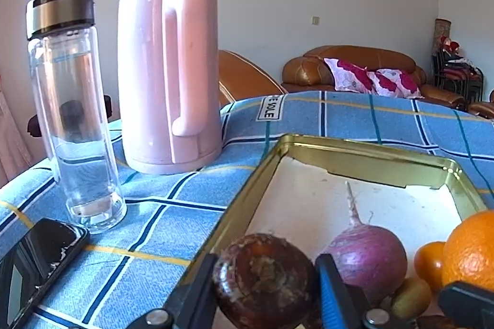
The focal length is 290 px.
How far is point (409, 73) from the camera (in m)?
3.01
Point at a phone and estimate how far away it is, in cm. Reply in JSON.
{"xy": [46, 254], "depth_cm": 19.0}
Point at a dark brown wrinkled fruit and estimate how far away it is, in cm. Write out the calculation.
Location: (264, 280)
Edges: (227, 247), (301, 321)
Span in pixels = √((301 - 227)² + (321 - 247)²) = 105 px
True span ≈ 3.8 cm
Depth = focal length × true span / span in pixels = 290 × 3.8 / 105 = 10.5 cm
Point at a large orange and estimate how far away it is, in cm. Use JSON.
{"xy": [489, 253], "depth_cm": 8.2}
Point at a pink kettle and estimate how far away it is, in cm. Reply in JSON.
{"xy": [166, 23], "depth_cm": 24.2}
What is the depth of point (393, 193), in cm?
29.0
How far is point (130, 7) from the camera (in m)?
0.25
